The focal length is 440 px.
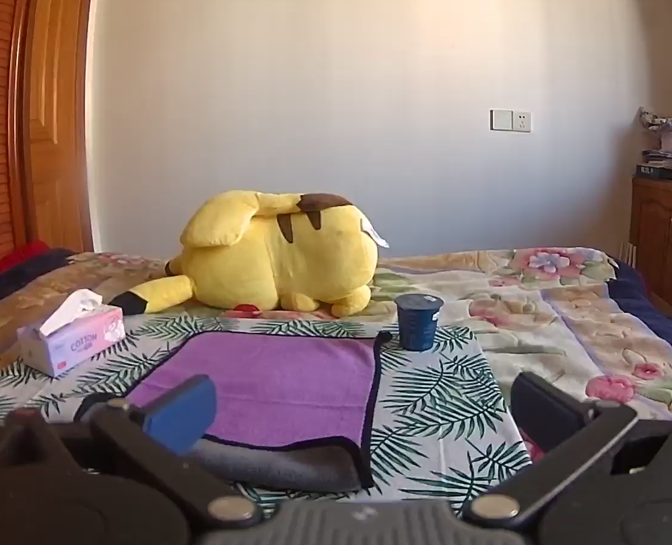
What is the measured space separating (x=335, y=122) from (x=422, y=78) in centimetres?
39.7

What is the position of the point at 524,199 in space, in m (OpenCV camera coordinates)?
(0.776, -0.304, 1.716)

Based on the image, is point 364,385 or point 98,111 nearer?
point 364,385

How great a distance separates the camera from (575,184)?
166.4 centimetres

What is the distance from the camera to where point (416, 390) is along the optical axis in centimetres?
50.3

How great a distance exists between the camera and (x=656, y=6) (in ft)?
4.47

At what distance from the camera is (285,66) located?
5.596 feet

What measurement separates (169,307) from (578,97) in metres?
1.72

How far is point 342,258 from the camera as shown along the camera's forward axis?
801 millimetres

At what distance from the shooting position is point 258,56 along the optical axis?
67.18 inches

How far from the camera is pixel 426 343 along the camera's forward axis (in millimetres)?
610

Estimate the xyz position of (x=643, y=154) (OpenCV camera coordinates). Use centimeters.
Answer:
(132.1, -51.8, 155.1)

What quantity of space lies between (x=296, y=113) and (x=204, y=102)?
1.380 ft

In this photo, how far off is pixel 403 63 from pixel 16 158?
142.2cm

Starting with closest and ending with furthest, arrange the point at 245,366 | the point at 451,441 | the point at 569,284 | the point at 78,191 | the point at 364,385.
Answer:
the point at 451,441 < the point at 364,385 < the point at 245,366 < the point at 569,284 < the point at 78,191

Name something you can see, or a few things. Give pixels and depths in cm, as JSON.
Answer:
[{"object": "towel", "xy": [291, 389], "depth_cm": 50.6}]

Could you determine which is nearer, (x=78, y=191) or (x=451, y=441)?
(x=451, y=441)

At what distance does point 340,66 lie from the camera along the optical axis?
5.508ft
